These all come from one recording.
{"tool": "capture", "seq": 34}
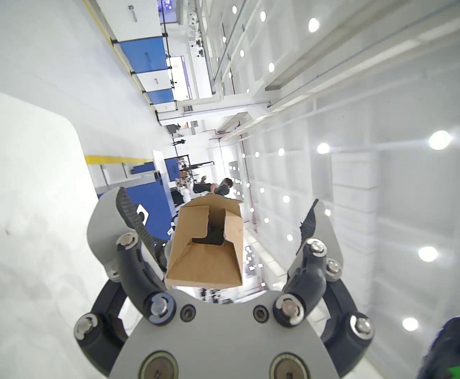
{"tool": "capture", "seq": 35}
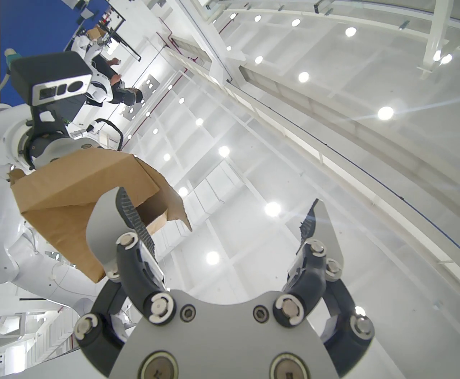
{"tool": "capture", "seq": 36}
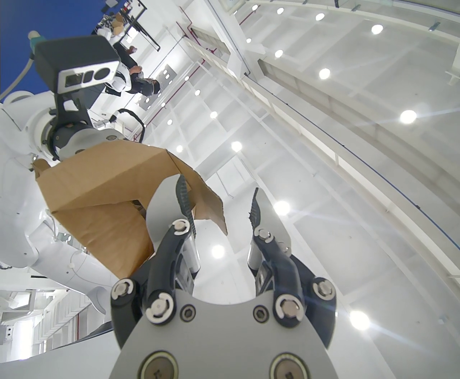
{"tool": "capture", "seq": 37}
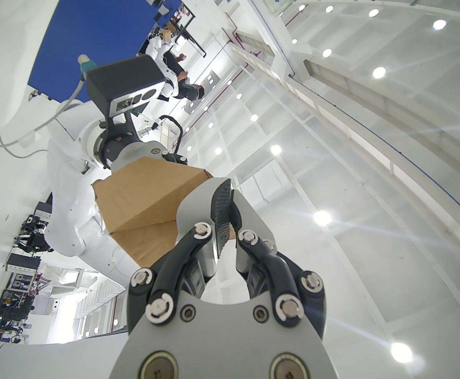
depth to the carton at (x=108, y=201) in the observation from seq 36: 0.10 m.
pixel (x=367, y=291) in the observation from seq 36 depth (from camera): 2.83 m.
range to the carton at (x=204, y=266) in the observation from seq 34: 0.18 m.
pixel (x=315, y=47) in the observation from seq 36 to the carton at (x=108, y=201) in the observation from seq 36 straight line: 6.26 m.
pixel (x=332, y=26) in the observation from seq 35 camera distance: 3.95 m.
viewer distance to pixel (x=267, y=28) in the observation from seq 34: 4.61 m.
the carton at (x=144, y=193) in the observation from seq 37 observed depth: 0.14 m.
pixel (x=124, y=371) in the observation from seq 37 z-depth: 0.04 m.
